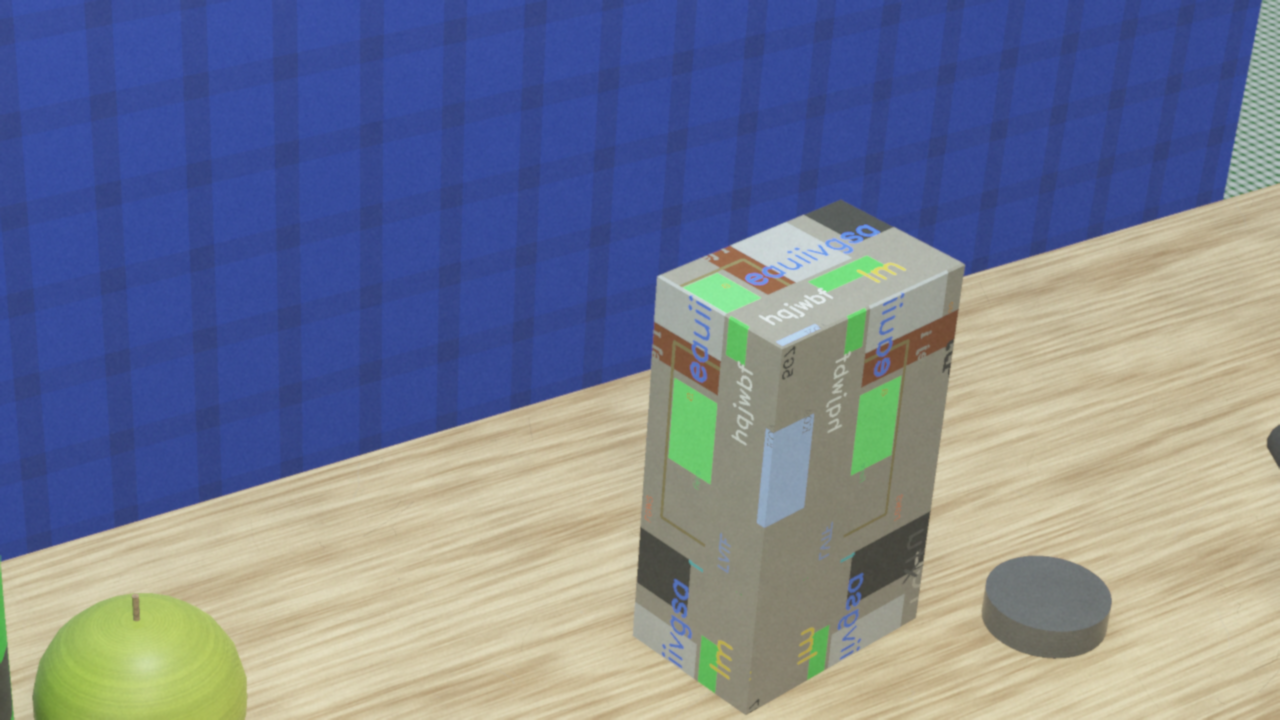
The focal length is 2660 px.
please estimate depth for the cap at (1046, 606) around 104.5 centimeters
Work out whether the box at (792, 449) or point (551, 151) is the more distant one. point (551, 151)
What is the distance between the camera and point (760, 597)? around 96.9 centimeters
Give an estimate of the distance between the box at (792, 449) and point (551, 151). around 54.3 centimeters
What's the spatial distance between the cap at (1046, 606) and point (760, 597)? around 13.9 centimeters
